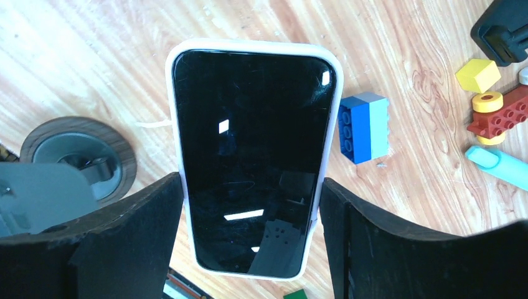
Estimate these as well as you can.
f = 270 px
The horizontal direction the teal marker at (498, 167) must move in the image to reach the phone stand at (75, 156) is left.
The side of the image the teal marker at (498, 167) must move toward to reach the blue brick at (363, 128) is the left.
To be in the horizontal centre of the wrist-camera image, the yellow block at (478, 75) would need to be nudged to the left.
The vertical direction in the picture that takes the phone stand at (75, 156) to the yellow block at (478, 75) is up.
